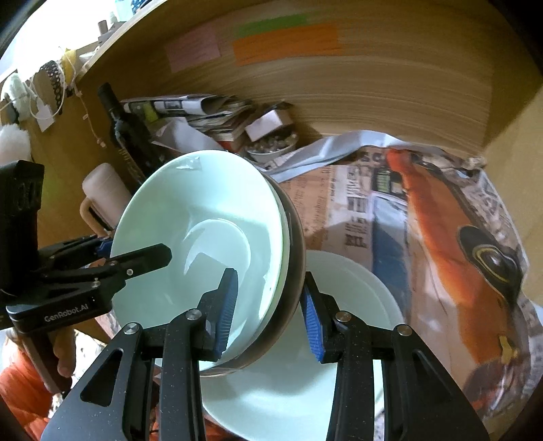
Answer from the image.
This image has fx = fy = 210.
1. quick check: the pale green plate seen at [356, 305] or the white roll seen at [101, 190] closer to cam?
The pale green plate
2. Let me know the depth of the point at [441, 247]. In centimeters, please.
About 20.0 cm
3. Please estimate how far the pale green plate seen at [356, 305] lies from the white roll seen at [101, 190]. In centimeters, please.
About 44.2 cm
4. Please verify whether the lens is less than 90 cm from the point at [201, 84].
Yep
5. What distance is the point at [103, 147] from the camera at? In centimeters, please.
About 33.4 cm
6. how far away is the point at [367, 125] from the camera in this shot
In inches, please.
About 13.3 in
